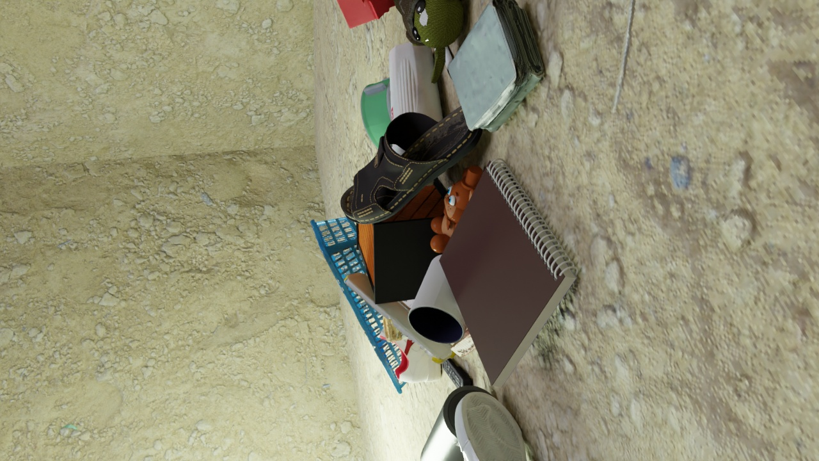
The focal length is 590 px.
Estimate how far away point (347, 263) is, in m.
1.22
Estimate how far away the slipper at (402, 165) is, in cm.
81.0
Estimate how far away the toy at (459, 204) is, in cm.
80.4
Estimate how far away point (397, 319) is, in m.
0.95
